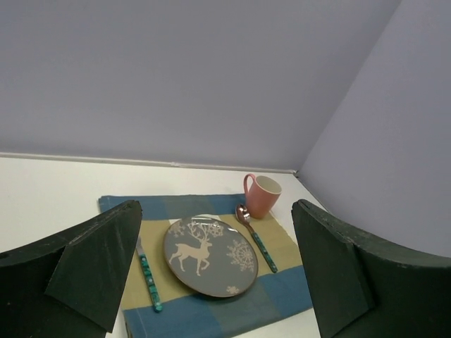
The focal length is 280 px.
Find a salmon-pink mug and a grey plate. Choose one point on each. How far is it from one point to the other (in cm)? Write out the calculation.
Salmon-pink mug: pixel (265, 190), depth ≈ 71.7 cm
Grey plate: pixel (208, 255), depth ≈ 59.1 cm
Gap across the image ≈ 19.0 cm
Depth gap = 71.7 − 59.1 = 12.6 cm
Distance = √(gap across the image² + depth gap²) = √(19.0² + 12.6²) = 22.8 cm
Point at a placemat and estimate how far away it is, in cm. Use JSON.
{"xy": [277, 296], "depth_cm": 57.3}
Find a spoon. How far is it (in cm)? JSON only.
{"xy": [243, 216], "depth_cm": 73.6}
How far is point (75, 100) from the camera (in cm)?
64.6
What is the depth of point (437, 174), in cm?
74.4
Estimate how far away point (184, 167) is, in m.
0.863
